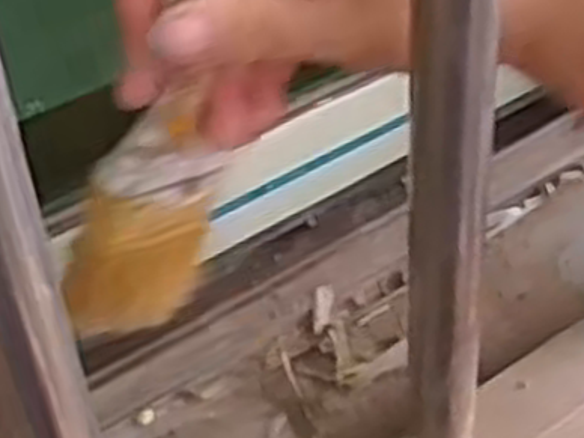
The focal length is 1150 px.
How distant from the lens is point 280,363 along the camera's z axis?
1.525ft

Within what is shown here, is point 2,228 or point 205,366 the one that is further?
point 205,366

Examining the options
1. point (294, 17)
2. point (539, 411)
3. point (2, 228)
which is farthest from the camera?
point (539, 411)

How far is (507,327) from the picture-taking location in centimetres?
48.6

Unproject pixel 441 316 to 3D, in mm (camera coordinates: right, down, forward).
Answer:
(44, 29, 338)

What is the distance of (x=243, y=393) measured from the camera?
46.0cm

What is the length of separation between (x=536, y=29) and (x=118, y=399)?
0.772 ft

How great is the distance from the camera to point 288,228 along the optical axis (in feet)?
1.66

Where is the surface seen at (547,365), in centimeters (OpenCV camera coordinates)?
(9.5, 5.4, 42.7)

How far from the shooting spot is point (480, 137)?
0.965 feet

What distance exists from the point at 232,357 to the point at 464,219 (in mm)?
177

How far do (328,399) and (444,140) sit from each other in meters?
0.19

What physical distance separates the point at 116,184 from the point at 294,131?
13.8 cm

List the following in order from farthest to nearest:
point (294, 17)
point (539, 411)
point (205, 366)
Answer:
point (205, 366), point (539, 411), point (294, 17)

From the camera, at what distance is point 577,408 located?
0.42 meters

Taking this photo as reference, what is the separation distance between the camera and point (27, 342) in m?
0.25

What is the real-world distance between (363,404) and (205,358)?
66 millimetres

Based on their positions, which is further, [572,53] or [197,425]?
[197,425]

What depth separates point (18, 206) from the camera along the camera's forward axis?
22.6cm

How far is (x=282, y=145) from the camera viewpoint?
0.47 metres

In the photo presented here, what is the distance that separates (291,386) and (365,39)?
0.646 ft

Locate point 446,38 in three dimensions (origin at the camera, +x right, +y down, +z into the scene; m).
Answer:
(0.037, -0.043, 0.273)

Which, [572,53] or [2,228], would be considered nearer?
[2,228]
